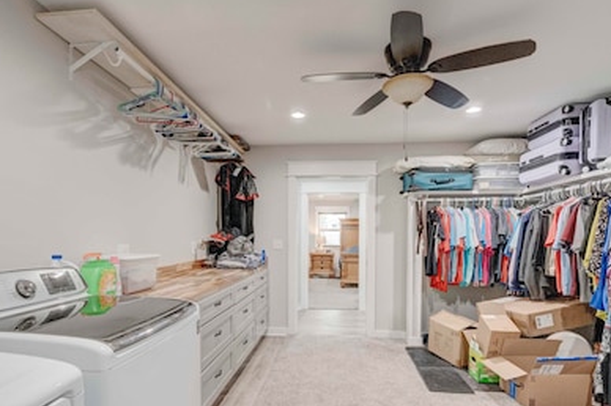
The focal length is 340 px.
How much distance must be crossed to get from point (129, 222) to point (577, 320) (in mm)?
3509

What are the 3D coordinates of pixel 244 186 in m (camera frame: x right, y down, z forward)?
(-0.71, -0.15, 3.99)

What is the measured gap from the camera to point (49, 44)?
5.75 feet

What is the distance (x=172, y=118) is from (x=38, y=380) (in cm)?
185

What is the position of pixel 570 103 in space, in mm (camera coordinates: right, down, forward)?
(2174, -785, 2923)

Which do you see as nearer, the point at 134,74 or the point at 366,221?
the point at 134,74

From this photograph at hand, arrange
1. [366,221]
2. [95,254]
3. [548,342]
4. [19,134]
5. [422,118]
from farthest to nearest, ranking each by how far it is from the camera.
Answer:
[366,221] > [422,118] > [548,342] > [95,254] > [19,134]

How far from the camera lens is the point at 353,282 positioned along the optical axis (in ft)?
25.6

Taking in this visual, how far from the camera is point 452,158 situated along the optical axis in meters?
3.54

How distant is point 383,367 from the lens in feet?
9.91

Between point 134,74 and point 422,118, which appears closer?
point 134,74

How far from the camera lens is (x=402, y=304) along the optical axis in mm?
3983

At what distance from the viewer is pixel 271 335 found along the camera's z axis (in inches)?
158

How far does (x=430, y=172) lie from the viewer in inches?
141

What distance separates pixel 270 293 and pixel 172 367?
10.0ft

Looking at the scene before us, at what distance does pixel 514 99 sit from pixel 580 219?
107 cm

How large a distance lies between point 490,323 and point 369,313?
5.05ft

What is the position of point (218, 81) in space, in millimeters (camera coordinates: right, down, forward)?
(-625, -838, 2524)

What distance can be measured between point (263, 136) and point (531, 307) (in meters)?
3.04

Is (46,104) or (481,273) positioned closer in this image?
(46,104)

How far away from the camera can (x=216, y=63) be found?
7.51 feet

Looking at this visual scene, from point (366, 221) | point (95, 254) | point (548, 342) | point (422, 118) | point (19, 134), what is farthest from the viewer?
point (366, 221)

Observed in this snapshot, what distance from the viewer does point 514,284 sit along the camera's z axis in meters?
3.12
